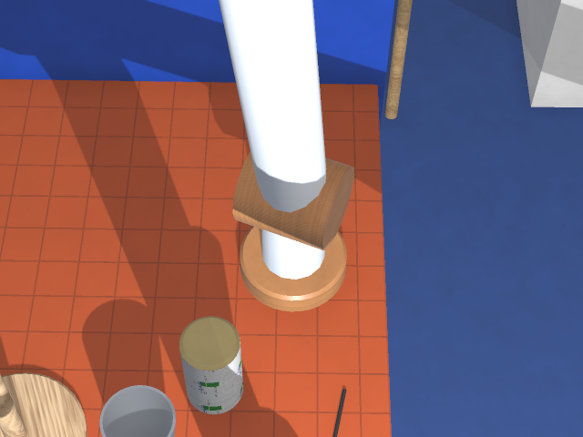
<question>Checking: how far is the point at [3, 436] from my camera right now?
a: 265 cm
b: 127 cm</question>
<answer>b</answer>
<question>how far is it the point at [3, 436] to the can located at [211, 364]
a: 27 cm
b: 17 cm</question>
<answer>a</answer>
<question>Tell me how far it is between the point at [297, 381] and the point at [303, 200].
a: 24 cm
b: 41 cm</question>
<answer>a</answer>
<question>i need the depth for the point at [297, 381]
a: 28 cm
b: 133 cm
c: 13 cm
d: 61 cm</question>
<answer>b</answer>
